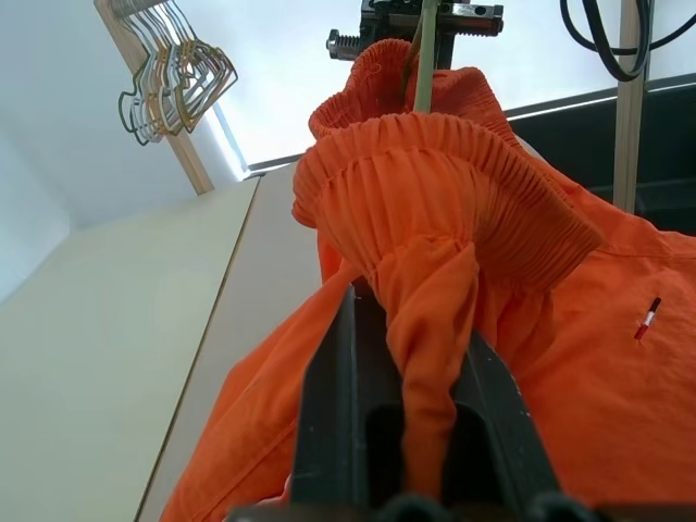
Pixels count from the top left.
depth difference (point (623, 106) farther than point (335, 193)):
64 centimeters
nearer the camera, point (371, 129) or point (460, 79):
Point (371, 129)
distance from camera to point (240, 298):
45 centimeters
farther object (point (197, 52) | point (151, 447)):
Point (197, 52)
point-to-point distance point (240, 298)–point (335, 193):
39 centimeters
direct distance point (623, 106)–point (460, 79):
74 centimeters
